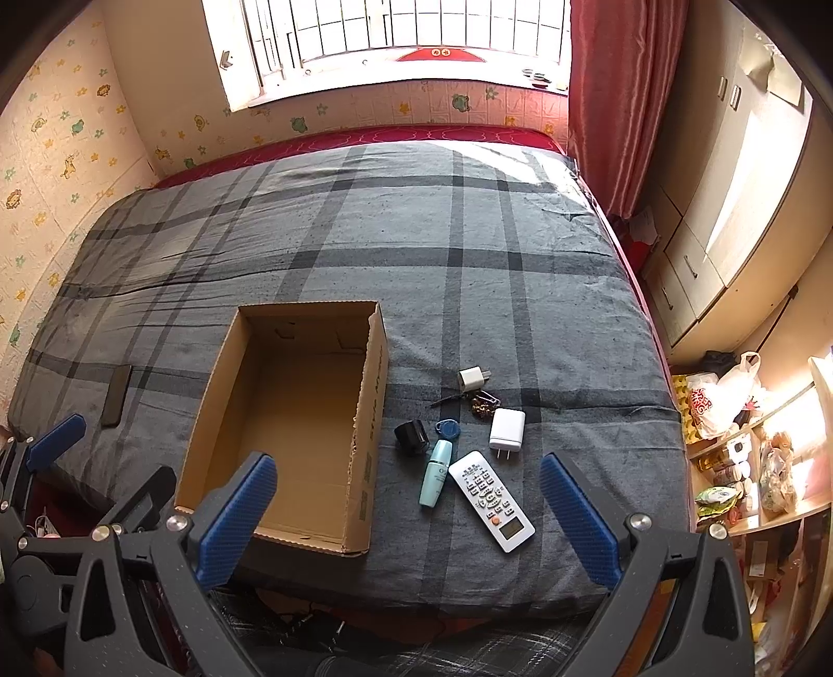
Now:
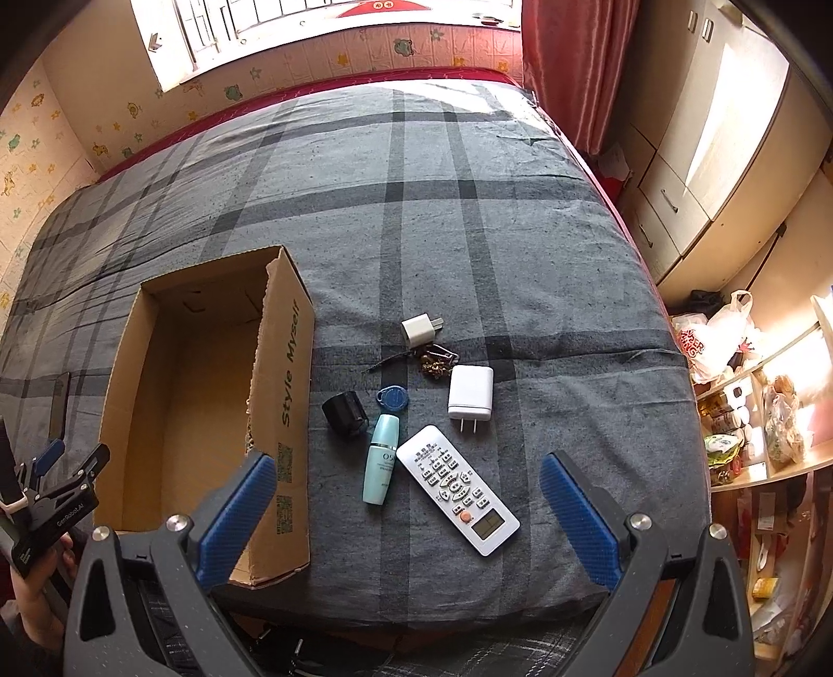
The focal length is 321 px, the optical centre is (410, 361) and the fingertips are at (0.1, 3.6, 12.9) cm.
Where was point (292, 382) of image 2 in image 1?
[376, 408]
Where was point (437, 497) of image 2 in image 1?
[476, 504]
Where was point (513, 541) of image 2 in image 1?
[529, 544]
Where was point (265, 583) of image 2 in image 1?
[349, 554]
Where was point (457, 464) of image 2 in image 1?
[493, 481]
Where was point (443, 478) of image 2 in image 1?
[482, 490]
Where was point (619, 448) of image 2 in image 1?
[615, 480]
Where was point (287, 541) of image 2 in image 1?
[362, 527]
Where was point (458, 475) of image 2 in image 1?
[493, 489]
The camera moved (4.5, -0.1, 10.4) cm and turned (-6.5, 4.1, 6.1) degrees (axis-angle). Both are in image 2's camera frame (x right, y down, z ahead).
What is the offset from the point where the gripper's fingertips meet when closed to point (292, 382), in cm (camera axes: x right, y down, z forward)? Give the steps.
Match in image 1: (376, 408)
Lens distortion: too large to triangulate
Depth: about 28.6 cm
Right of the camera: about -11.0 cm
Down from the camera: about 2.0 cm
Offset = (right, down, depth) - fingertips = (-11.0, 2.0, 28.6) - (0.1, 3.6, 12.9) = (-11.1, -1.6, 15.7) cm
Between the fingers? no
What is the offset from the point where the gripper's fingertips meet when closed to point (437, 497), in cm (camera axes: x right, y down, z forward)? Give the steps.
Match in image 1: (476, 504)
Lens distortion: too large to triangulate
Depth: about 27.1 cm
Right of the camera: about 2.4 cm
Down from the camera: about 12.2 cm
Offset = (right, down, depth) - fingertips = (2.4, 12.2, 27.1) - (0.1, 3.6, 12.9) = (2.3, 8.6, 14.2) cm
Between the fingers? no
